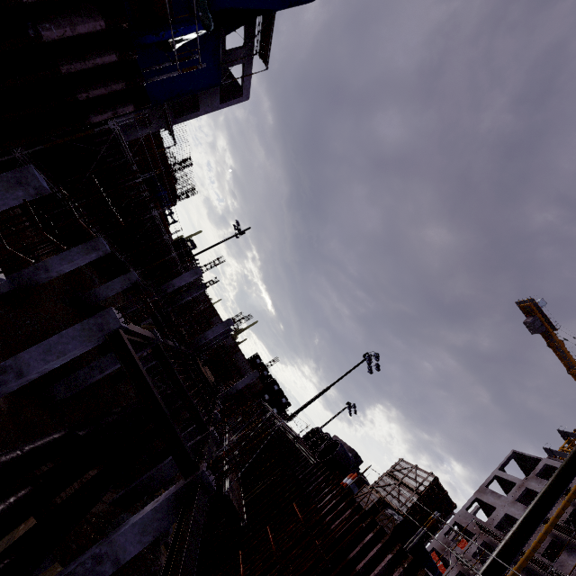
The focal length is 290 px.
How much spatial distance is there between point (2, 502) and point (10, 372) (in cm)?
301

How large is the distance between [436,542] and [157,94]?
51088mm

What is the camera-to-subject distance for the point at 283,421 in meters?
17.7

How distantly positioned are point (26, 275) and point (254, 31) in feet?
69.0

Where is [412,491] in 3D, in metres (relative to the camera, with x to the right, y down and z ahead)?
(4.43, 7.24, 10.23)

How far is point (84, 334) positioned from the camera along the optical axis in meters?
7.67

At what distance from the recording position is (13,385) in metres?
7.25

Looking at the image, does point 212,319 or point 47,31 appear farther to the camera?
point 212,319

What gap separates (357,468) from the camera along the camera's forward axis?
69.5 ft

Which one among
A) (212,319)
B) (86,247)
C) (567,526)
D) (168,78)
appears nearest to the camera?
(86,247)

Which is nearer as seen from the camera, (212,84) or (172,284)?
(212,84)

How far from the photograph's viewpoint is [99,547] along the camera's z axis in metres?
6.68

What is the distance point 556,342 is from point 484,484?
96.6 feet

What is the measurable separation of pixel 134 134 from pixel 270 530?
26076 mm

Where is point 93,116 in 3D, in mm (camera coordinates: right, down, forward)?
(-3748, -3297, 5539)

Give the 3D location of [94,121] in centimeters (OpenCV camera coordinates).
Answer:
(-379, -325, 563)

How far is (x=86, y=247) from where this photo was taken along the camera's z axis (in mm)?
12992

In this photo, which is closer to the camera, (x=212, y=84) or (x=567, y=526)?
(x=212, y=84)

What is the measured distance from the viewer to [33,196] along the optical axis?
28.9 ft

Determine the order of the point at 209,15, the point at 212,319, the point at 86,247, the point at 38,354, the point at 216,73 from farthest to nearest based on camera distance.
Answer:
the point at 212,319, the point at 216,73, the point at 86,247, the point at 38,354, the point at 209,15

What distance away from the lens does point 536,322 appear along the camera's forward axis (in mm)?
49750

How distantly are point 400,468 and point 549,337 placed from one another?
56957 mm

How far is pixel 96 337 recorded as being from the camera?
25.3 ft
